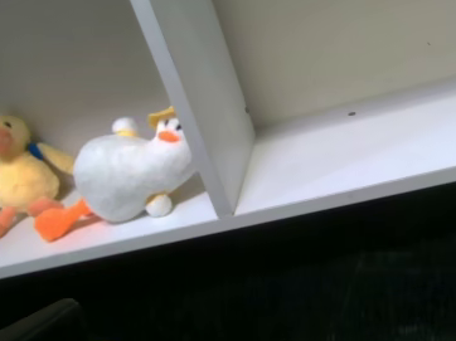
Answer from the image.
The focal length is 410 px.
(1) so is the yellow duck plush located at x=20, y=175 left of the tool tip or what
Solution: yes
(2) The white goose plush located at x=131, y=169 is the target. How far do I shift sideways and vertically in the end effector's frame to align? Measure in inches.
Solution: left: 5.0 and down: 2.9
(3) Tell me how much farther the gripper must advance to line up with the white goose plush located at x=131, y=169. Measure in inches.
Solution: 9.0
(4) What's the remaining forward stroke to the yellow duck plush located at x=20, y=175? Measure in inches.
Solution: 11.9
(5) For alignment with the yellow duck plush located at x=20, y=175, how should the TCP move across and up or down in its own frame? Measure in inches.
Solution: left: 11.0 and down: 4.7
